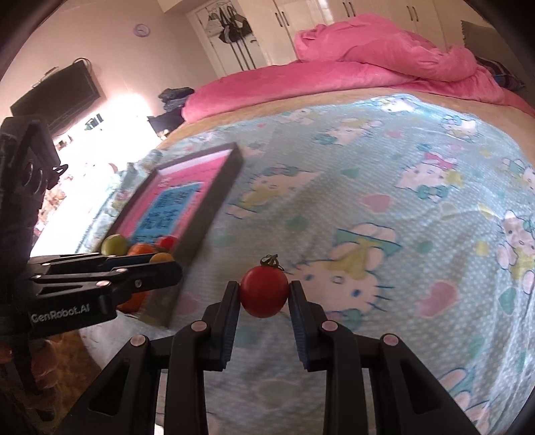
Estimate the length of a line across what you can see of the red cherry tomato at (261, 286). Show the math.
Real size ≈ 3.0 cm
Edge pixels: (253, 267), (275, 315)
Size in the image = √((275 − 253)² + (315 − 267)²) = 53 px
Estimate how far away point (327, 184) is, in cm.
23.4
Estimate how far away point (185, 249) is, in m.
0.213
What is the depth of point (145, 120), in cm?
125.7
